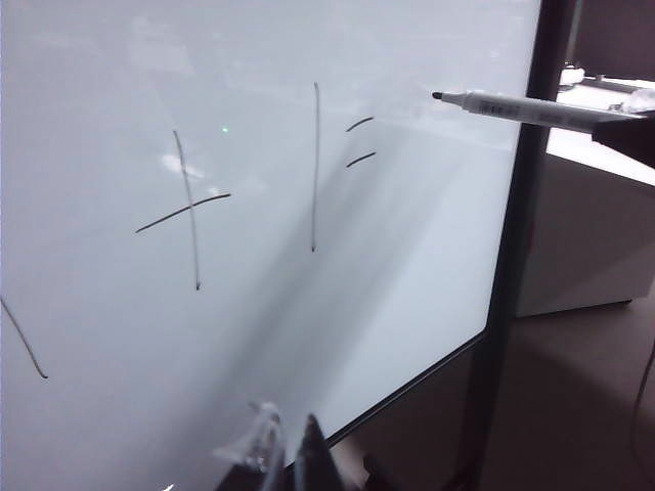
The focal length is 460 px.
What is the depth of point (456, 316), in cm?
56.3
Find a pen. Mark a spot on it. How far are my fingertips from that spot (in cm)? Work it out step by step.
Where the fingertips would meet: pixel (290, 432), depth ≈ 9.5 cm
Pen: pixel (533, 112), depth ≈ 29.3 cm
Forward = object depth − fingertip depth = 29.3 − 9.5 = 19.8 cm
Right of the fingertips ≈ 13.3 cm
Down from the fingertips ≈ -12.3 cm
Total distance = √(forward² + right² + down²) = √(19.8² + 13.3² + (-12.3)²) = 26.8 cm
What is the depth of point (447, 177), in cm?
44.6
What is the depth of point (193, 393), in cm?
34.5
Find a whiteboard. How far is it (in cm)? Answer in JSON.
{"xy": [156, 362], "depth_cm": 31.4}
